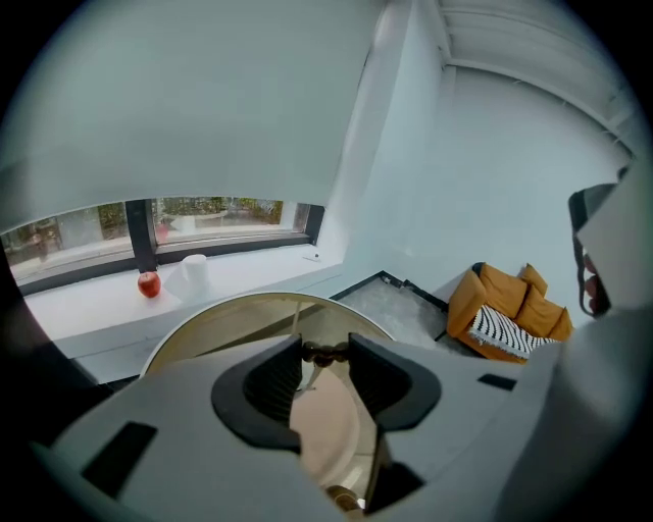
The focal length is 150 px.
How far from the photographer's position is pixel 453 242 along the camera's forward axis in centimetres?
125.3

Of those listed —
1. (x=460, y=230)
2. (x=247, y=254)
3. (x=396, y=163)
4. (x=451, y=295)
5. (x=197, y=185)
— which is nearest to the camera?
(x=197, y=185)

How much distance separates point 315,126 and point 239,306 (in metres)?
0.78

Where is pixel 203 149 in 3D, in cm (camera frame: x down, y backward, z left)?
(-35.4, -34.5, 38.8)

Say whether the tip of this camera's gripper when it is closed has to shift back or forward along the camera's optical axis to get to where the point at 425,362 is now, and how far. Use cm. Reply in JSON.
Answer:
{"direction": "back", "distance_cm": 5.5}

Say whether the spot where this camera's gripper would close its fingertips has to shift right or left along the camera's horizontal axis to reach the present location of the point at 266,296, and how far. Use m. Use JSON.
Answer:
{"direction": "left", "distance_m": 0.185}

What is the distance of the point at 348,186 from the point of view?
79.1 cm

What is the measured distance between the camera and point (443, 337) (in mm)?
1033

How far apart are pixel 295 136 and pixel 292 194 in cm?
25.7

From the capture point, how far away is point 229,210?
2.516ft

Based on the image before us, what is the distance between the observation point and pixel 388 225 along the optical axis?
1.18 meters

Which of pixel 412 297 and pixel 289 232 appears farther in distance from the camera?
pixel 412 297

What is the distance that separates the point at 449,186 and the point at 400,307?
126.0cm

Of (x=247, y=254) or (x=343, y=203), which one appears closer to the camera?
(x=247, y=254)

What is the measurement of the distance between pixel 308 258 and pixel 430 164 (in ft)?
4.96

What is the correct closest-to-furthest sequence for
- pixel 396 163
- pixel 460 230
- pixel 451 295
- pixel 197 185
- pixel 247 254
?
pixel 197 185 < pixel 247 254 < pixel 396 163 < pixel 460 230 < pixel 451 295

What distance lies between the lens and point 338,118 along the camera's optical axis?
2.018ft

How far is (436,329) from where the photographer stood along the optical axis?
111.2cm

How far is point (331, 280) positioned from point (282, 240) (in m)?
0.39

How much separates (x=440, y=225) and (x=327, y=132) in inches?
52.83

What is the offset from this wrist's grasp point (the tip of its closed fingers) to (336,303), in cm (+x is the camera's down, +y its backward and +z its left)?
(8.2, -37.0, -2.4)

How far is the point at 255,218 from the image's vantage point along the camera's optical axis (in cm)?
92.9

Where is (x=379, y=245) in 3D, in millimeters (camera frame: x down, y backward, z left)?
(-131, -1230, -436)

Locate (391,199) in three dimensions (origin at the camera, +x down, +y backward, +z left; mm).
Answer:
(-439, -1002, -461)

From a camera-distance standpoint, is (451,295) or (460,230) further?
(451,295)

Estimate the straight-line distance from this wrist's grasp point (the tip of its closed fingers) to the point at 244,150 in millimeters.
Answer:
629

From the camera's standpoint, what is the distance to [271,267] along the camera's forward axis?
679 mm
